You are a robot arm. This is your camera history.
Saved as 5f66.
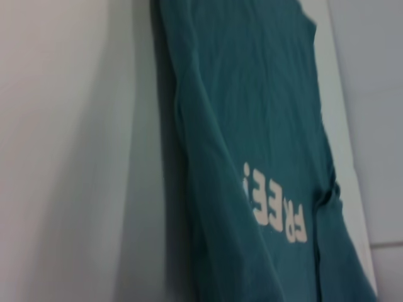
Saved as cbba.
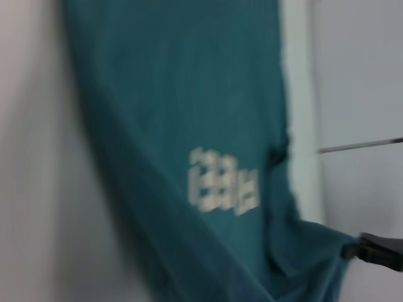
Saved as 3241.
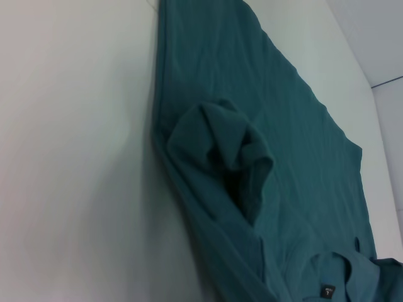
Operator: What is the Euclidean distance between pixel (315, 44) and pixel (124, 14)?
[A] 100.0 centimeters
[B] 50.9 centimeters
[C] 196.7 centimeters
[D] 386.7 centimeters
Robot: [B]
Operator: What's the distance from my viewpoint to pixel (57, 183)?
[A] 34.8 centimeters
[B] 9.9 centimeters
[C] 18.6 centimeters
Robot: [C]
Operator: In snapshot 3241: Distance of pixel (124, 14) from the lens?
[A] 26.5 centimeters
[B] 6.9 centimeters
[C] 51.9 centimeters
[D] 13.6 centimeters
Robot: [A]
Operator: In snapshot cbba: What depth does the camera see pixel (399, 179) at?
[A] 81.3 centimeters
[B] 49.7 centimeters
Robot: [A]
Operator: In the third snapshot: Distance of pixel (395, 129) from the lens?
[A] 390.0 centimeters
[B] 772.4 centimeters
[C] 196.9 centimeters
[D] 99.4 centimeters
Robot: [D]
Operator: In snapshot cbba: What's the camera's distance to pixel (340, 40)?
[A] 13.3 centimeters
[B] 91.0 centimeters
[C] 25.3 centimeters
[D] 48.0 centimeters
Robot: [B]
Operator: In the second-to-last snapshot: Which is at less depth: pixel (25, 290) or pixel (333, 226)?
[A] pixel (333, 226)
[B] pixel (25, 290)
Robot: [B]
